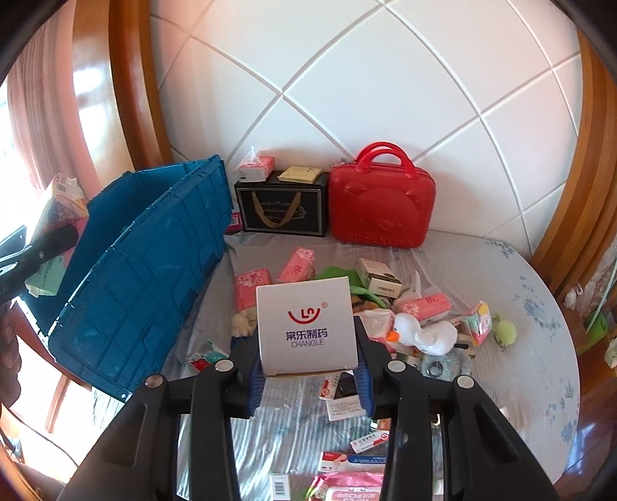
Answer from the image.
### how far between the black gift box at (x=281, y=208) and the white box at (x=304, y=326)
Straight line: 65.4 centimeters.

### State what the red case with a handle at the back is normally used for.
It is used for storing and carrying belongings.

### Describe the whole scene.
A robot's gripper holds a white box with red and black printing above a cluttered surface covered with a pale cloth. Small boxes, packs and toys are scattered across it, with a red case and a black box at the back. A large blue bin is tilted on the left, and the wall behind is white with a diamond pattern.

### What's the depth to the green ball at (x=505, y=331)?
Maybe 41.3 centimeters.

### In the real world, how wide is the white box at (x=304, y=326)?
Around 3.6 centimeters, I'd say.

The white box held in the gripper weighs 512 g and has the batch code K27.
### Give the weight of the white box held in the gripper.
512 g

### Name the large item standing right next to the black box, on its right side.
The red case

